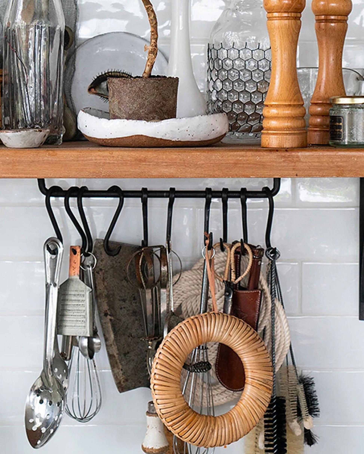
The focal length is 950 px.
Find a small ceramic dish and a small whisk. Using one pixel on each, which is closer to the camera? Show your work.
Small ceramic dish: pixel (152, 130), depth ≈ 122.9 cm
Small whisk: pixel (82, 387), depth ≈ 150.8 cm
Compare the depths: 122.9 < 150.8
Answer: small ceramic dish
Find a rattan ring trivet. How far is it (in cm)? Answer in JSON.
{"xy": [172, 372], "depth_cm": 132.5}
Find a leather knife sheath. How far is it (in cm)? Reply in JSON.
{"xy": [246, 314], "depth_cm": 140.8}
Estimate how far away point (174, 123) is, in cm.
123.0
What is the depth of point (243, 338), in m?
1.36
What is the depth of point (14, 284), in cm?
150.3
